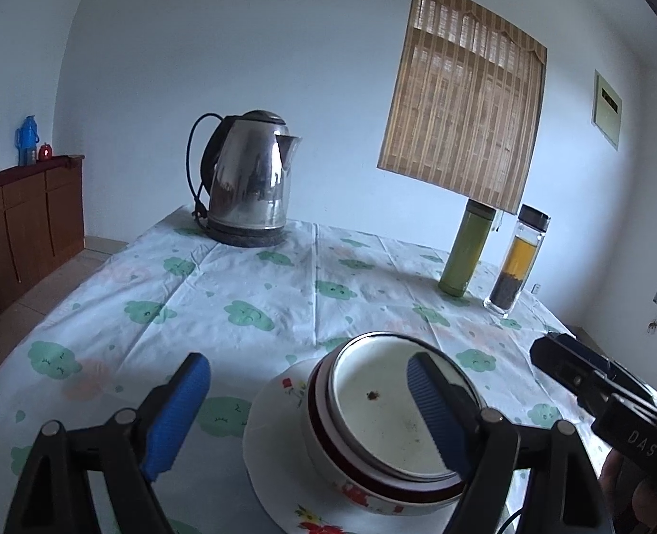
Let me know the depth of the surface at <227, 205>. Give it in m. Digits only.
0.499
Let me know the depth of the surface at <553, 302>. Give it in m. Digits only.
2.213
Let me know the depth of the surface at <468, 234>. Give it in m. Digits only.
0.499
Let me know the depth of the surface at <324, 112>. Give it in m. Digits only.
1.569
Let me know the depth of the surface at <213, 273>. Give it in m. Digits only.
0.398
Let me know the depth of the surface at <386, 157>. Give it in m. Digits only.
1.749
